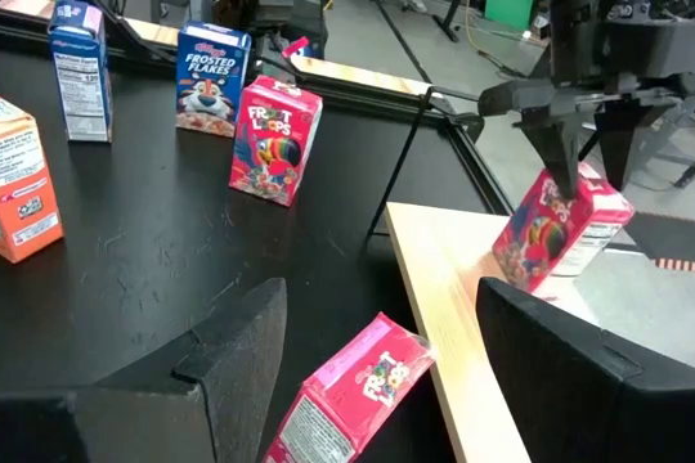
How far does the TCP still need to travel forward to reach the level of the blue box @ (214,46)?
40.7 cm.
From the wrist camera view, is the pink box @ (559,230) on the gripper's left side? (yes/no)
No.
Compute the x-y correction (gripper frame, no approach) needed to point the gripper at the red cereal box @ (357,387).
0.9 cm left, then 9.2 cm down.
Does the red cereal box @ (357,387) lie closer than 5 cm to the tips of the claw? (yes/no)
No.
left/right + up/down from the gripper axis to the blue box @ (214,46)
16.5 cm left, then 8.3 cm up.
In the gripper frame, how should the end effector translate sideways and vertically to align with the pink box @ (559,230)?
17.7 cm right, then 8.0 cm down.
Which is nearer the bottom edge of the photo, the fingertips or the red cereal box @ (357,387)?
The red cereal box @ (357,387).
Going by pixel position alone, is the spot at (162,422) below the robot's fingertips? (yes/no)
Yes.
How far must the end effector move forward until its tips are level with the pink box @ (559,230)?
26.2 cm.
